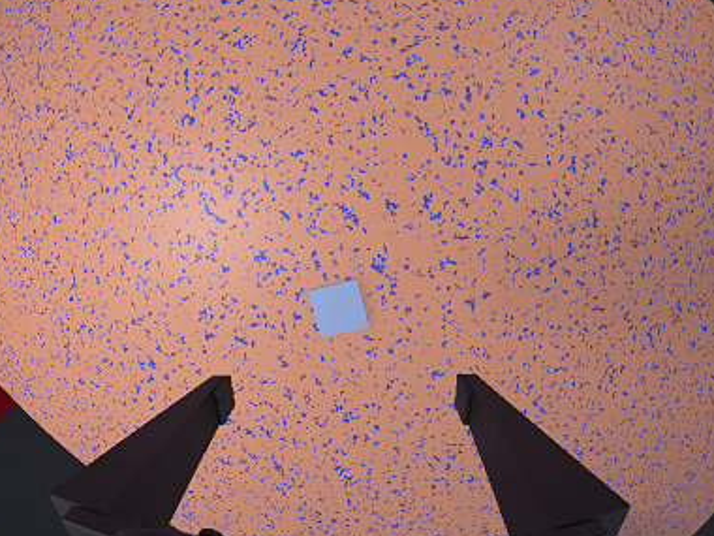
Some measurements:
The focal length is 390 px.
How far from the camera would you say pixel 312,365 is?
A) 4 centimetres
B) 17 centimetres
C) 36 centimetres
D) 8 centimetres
C

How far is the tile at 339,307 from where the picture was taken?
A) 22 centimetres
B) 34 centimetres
B

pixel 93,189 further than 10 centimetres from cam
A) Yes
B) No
A

